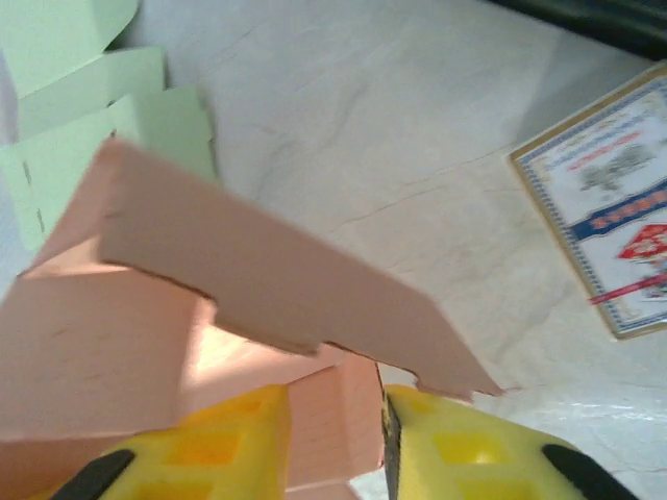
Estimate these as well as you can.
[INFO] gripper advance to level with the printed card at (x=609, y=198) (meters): 0.079
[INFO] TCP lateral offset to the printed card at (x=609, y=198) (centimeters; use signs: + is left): -10.4
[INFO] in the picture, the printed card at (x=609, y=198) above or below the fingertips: above
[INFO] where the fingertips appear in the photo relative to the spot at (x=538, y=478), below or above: above
